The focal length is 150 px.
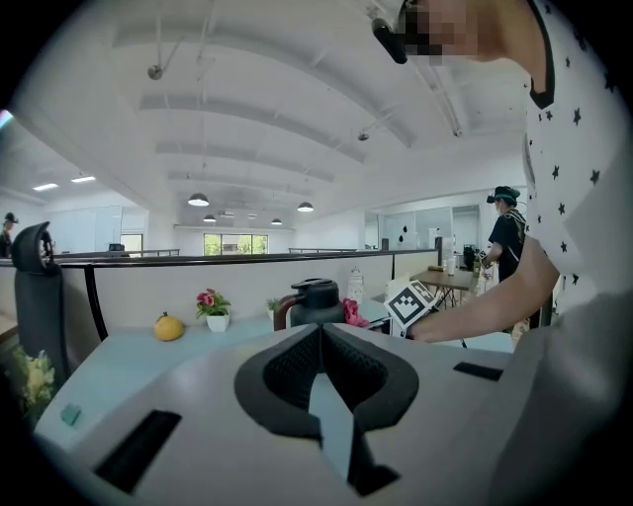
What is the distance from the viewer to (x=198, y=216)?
15.754 feet

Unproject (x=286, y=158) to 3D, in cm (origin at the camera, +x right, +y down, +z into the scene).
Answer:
(-94.3, -276.2, 398.2)

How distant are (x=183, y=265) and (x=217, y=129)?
387.5cm

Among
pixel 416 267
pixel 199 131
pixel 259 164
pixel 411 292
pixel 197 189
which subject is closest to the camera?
pixel 411 292

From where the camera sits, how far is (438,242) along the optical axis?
2.61m

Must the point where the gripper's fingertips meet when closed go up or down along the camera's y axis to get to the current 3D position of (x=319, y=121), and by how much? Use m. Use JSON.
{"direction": "up", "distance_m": 2.849}

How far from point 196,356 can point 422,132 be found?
14.657ft

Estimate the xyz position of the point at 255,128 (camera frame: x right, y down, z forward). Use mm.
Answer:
(-1405, -2763, 2667)

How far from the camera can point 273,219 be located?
18.618 feet

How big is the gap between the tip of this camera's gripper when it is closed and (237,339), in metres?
0.47

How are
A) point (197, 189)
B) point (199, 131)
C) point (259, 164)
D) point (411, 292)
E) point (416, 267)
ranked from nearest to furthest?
1. point (411, 292)
2. point (416, 267)
3. point (199, 131)
4. point (259, 164)
5. point (197, 189)

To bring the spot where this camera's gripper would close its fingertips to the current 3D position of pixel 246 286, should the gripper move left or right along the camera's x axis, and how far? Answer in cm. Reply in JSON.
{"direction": "left", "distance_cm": 29.6}

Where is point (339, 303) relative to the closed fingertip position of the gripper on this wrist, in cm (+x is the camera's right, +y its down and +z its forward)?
(4.4, 7.3, 23.5)

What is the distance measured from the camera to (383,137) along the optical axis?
2877 mm

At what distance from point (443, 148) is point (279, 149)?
4094 millimetres

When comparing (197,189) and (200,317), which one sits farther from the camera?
(197,189)

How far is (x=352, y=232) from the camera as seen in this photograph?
4788mm

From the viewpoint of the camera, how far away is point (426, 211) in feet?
13.87

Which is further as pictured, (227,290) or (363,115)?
(363,115)

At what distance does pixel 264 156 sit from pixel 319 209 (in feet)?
9.07

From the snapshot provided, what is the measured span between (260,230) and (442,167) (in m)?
6.00

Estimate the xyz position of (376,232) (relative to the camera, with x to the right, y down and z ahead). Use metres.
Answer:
(2.128, -0.681, 5.241)

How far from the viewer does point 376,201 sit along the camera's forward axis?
157.79 inches

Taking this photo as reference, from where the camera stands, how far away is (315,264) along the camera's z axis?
752 millimetres

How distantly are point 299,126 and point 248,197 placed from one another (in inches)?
140.26

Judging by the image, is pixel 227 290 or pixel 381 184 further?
pixel 381 184

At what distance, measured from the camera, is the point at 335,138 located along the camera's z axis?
3201mm
